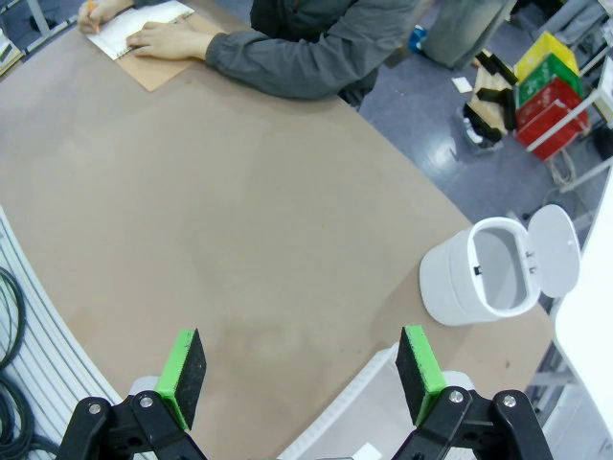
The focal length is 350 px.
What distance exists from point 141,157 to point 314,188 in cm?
28.2

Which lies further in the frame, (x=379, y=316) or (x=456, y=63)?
(x=456, y=63)

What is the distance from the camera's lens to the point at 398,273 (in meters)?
0.52

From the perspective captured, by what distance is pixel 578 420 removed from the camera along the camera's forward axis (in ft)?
3.77

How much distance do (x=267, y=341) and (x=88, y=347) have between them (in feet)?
0.86

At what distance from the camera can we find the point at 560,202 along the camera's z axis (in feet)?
5.95

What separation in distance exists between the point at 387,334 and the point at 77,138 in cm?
60.3

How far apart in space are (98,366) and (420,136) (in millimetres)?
1744

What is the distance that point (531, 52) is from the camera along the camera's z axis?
1.91 metres

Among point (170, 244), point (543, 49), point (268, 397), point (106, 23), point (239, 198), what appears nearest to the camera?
point (268, 397)

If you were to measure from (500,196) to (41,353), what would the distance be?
2047mm

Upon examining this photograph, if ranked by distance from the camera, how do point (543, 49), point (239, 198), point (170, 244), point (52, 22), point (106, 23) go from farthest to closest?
point (543, 49)
point (52, 22)
point (106, 23)
point (239, 198)
point (170, 244)

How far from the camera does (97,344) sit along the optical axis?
1.353ft

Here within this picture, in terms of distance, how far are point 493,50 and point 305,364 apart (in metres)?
2.80

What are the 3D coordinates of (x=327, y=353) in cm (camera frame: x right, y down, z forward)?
(2.9, 15.7, 46.6)

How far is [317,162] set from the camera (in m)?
0.55

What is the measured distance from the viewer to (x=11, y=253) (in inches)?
21.35

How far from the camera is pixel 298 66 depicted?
516 mm

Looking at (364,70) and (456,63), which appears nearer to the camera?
(364,70)

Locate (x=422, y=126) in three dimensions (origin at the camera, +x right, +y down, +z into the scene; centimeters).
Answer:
(63.2, -61.7, 174.5)

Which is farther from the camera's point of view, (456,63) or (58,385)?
(456,63)

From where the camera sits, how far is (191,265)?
46.9 centimetres

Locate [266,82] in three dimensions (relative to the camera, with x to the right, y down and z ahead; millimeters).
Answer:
(-66, -263, 539)
